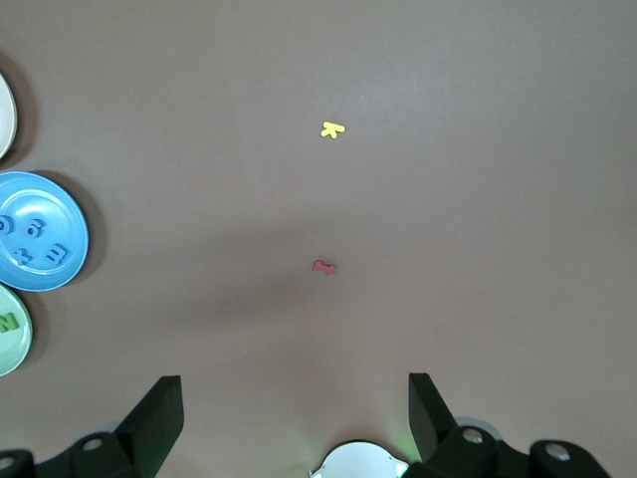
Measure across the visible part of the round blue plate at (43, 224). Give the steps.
Physical size ≈ 18.8 cm
Opposite edges: (44, 177), (44, 290)
Apparent size = 290 - 177 = 113 px
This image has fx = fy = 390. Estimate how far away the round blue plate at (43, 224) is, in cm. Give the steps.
Depth = focal length · physical size / apparent size = 390 · 18.8 / 113 = 64.9 cm
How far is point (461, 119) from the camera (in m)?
0.585
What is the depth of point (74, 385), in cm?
70.3
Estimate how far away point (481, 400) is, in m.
0.689
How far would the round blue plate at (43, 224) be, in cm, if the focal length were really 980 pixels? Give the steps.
Depth = focal length · physical size / apparent size = 980 · 18.8 / 113 = 163.0 cm
